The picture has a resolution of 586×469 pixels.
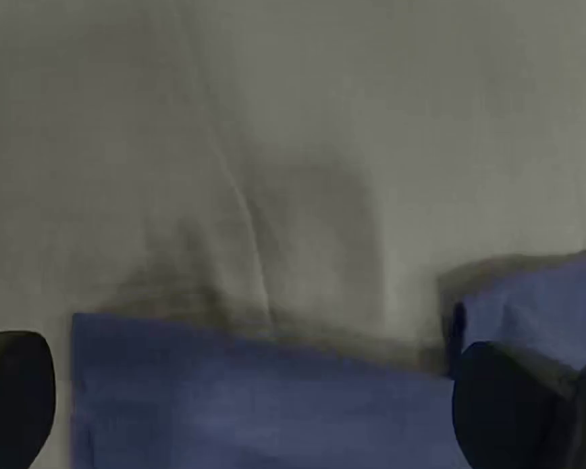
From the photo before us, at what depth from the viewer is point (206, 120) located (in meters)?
0.13

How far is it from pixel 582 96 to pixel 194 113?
0.28 meters

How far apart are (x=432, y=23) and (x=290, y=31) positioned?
87 mm

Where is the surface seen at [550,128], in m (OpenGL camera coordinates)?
(0.163, 0.058, -0.200)

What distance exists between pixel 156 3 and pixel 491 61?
184 mm

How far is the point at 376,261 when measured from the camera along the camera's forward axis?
147 mm

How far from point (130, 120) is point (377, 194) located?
0.10 m

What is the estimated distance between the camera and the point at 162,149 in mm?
131

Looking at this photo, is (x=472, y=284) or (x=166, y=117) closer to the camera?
(x=166, y=117)

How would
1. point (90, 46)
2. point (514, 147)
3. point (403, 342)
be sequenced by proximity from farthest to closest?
1. point (514, 147)
2. point (403, 342)
3. point (90, 46)

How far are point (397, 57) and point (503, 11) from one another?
12.3 centimetres

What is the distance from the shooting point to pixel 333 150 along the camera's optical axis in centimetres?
14.7

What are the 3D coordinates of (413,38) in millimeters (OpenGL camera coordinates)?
(63, 96, -171)

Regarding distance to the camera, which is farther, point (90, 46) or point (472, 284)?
point (472, 284)

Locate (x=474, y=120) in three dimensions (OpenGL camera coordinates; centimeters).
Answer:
(9.3, 5.4, -17.6)

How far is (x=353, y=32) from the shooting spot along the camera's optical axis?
159mm

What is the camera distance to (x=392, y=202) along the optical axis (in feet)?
0.50

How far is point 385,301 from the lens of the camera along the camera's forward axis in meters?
0.15

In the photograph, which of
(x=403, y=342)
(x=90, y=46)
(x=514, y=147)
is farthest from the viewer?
(x=514, y=147)

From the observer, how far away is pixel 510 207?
177mm

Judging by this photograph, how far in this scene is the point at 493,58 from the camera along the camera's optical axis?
191 mm

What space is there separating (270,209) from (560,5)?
32.9 centimetres

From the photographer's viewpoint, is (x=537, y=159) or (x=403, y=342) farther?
(x=537, y=159)
